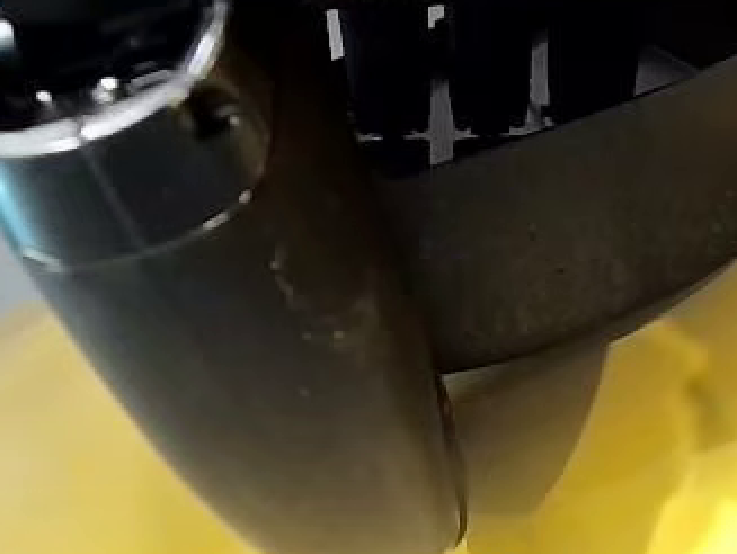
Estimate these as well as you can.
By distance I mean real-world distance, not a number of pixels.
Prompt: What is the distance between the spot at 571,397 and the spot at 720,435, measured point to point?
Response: ~28 millimetres

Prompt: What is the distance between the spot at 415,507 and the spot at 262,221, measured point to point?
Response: ~40 millimetres

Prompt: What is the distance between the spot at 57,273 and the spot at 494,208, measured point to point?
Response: ~45 millimetres

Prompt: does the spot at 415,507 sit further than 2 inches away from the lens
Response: Yep

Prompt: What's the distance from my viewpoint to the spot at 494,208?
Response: ~78 millimetres

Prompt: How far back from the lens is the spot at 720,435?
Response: ~103 millimetres

